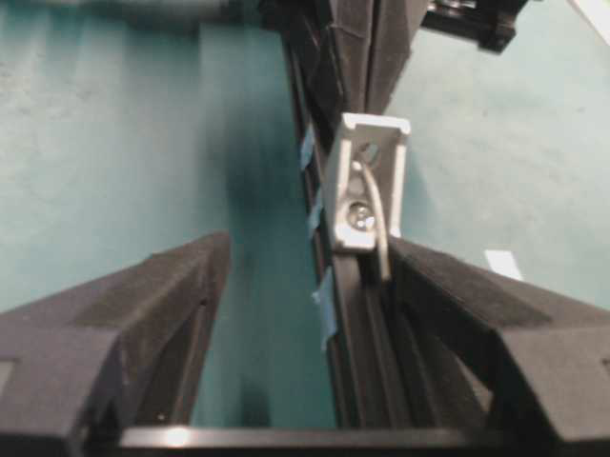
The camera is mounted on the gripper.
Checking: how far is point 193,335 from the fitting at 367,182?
approx. 67 mm
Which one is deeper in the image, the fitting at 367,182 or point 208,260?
the fitting at 367,182
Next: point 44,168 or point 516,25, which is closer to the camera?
point 44,168
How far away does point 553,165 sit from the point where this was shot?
approx. 275 mm
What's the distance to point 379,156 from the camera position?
approx. 177 mm
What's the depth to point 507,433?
approx. 90 mm
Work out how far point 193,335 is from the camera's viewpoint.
approx. 137 mm
